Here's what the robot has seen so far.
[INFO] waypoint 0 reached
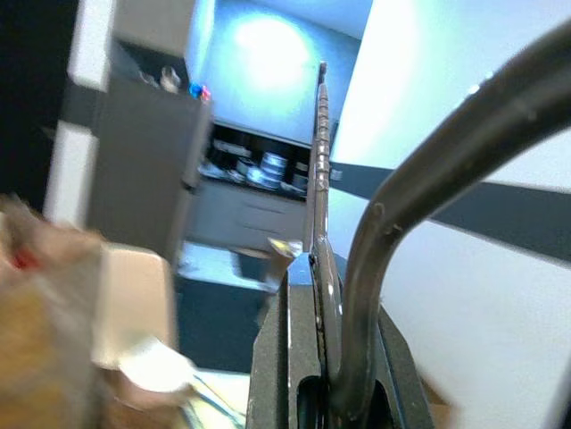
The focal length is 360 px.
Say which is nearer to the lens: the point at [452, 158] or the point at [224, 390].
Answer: The point at [452, 158]
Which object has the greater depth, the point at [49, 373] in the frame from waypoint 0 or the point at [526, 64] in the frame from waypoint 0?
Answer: The point at [49, 373] in the frame from waypoint 0
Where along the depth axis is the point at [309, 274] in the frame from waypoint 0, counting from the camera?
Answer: 0.087 m
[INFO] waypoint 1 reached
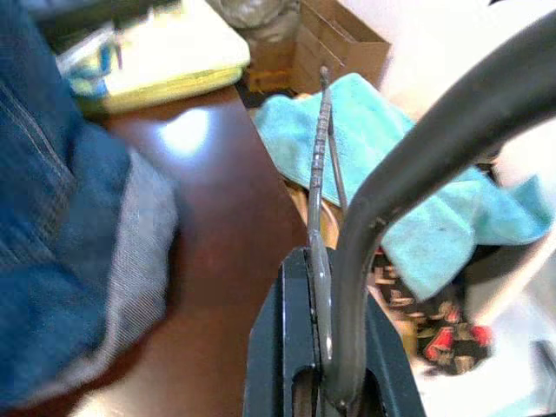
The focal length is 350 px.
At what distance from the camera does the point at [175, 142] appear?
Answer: 0.278 m
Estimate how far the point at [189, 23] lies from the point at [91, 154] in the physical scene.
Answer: 0.212 m
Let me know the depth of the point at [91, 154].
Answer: 0.202 m
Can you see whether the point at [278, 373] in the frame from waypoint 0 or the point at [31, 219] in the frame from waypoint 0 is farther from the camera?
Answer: The point at [31, 219] in the frame from waypoint 0
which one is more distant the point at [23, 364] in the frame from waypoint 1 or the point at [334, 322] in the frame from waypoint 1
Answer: The point at [23, 364] in the frame from waypoint 1
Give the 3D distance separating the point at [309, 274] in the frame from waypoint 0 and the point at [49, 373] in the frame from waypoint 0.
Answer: 0.420 m
